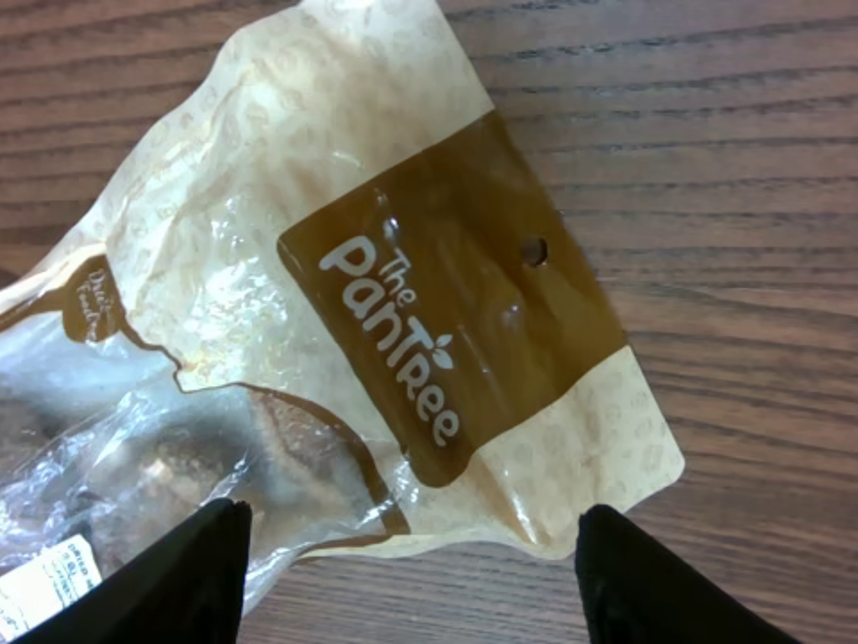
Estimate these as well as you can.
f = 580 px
The gap from the gripper tips to the white label is around 13.4 centimetres.
